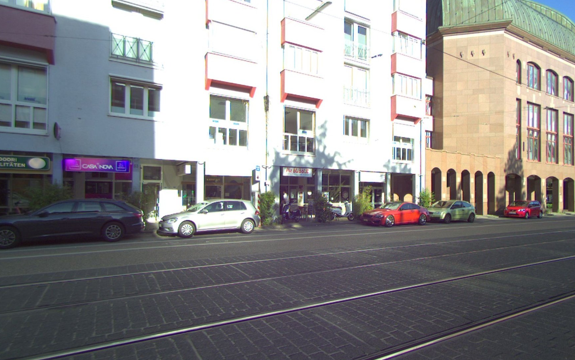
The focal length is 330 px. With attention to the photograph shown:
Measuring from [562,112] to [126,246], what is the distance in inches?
1739

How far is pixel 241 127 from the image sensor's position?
17.1 metres

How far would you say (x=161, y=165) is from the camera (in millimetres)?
17828

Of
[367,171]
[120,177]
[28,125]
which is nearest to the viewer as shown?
[28,125]

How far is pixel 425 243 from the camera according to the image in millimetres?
9708

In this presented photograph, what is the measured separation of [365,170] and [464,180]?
10842mm

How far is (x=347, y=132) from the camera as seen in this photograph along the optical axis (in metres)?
20.6

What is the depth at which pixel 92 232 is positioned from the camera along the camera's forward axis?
37.4ft

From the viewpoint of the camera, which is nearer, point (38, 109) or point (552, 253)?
point (552, 253)

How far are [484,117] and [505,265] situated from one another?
26600mm

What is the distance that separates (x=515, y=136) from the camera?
99.4 ft

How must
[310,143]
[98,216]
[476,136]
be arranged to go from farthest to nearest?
1. [476,136]
2. [310,143]
3. [98,216]

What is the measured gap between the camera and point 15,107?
1283 centimetres

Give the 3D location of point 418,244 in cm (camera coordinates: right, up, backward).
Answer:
(394, -185, -965)

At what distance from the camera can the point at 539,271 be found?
625 centimetres

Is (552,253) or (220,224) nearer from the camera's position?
(552,253)

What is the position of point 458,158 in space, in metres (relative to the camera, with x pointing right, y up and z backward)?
(13.53, 1.66, -25.56)

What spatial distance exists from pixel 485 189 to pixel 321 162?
18.1 metres

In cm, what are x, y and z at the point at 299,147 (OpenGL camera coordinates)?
(81, 205, -2123)

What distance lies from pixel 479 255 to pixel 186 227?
32.9 ft

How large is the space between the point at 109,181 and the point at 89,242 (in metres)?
5.95

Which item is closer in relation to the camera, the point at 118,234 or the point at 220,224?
the point at 118,234

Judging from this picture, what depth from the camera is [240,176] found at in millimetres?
19985
